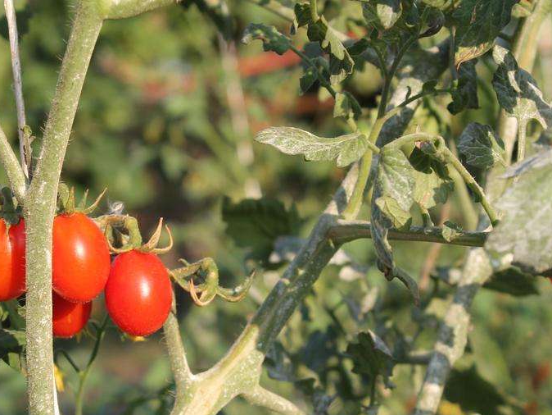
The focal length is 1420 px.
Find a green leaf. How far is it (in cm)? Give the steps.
Position in the image: (314, 144)
Edges: (255, 136), (364, 151)
Size in the image = sqrt((364 - 255)**2 + (151 - 136)**2) = 110 px
Real size ~ 4.7 cm
Depth = focal length * real size / size in the image = 1420 * 4.7 / 110 = 60.7 cm
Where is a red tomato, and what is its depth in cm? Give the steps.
Position in the image: (79, 257)
Edges: (74, 213), (83, 301)
Size in the image = sqrt((83 - 74)**2 + (301 - 213)**2) = 88 px
Real size ~ 3.9 cm
Depth = focal length * real size / size in the image = 1420 * 3.9 / 88 = 62.9 cm
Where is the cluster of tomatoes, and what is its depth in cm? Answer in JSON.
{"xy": [8, 270], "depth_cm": 63.0}
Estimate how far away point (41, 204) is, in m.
0.59
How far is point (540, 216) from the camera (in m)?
0.53
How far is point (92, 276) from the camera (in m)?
0.63
